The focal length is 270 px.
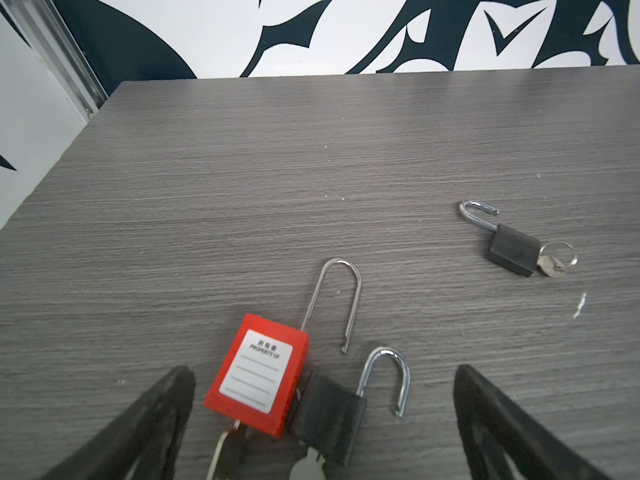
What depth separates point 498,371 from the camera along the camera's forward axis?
0.512 ft

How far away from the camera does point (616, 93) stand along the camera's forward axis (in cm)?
34.1

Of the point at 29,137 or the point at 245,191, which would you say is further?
the point at 29,137

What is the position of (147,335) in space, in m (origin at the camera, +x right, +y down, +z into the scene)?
(-0.110, 0.056, 0.172)

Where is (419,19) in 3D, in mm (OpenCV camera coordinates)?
(137, -284, 357)

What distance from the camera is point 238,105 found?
0.34 metres

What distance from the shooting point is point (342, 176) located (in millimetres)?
256

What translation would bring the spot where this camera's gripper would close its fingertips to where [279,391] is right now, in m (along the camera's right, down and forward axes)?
(-0.019, 0.021, 0.037)

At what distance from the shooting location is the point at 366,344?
165 mm

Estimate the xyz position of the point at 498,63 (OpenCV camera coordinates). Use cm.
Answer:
(27.5, -25.5, 40.2)

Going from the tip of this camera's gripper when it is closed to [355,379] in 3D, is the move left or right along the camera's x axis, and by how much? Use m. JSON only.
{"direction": "right", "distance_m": 0.021}

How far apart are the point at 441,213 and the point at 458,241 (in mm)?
29

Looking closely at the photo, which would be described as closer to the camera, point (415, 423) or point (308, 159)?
point (415, 423)

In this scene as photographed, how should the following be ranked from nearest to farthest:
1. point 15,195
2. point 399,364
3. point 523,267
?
point 399,364 < point 523,267 < point 15,195

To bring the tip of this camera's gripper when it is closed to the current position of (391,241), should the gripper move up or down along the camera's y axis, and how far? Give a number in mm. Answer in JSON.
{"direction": "up", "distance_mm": 47}

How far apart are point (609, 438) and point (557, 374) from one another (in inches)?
1.16

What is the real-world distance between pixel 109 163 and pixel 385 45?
380 millimetres

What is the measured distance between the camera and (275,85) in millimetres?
368

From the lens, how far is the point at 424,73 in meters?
0.38

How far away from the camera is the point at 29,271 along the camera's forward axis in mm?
202

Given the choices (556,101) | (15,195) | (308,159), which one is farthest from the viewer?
(556,101)

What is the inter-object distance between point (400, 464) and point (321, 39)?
0.43 meters

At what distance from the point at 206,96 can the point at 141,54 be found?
0.12 metres

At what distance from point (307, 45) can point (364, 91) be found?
108 millimetres

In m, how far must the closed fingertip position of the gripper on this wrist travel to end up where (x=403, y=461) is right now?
0.08

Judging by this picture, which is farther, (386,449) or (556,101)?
(556,101)

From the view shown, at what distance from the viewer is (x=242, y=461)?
5.33 inches
